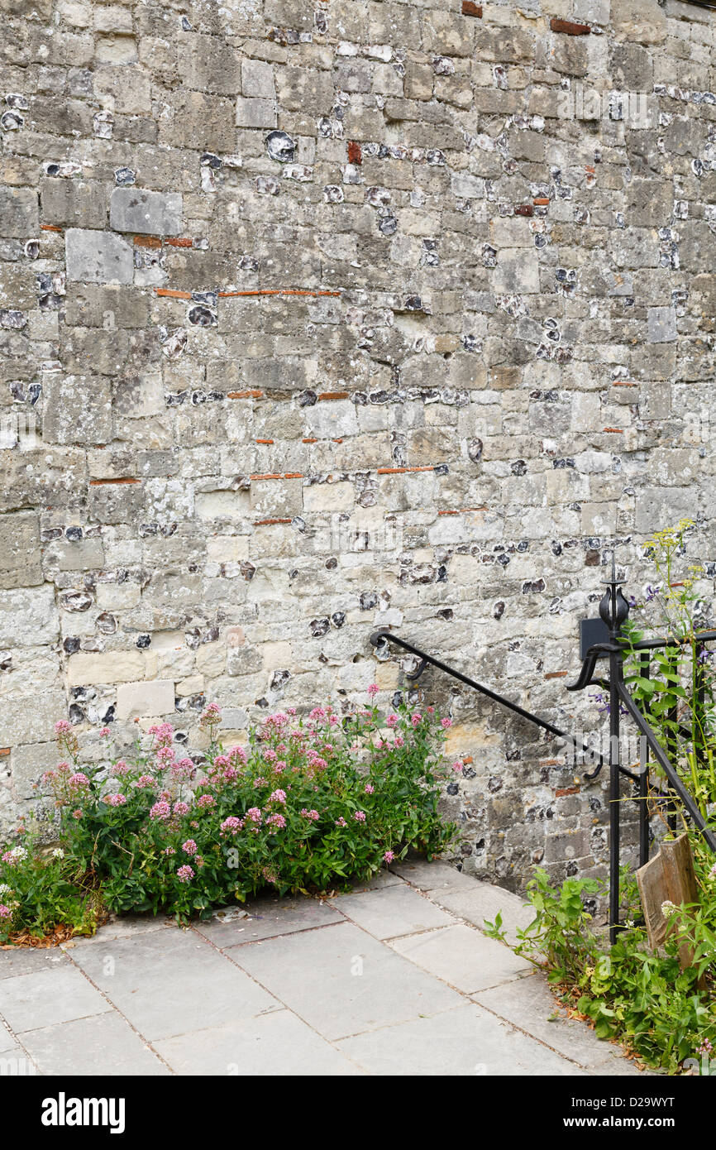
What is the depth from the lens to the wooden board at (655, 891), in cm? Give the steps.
Edges: (663, 842), (683, 967)
Real size across the line of sight ≈ 36.2 cm
Size in the image = √((683 - 663)² + (967 - 842)²) = 127 px
Focal length ≈ 1040 px
Distance = focal length × real size / size in the image = 1040 × 36.2 / 127 = 296.4 cm
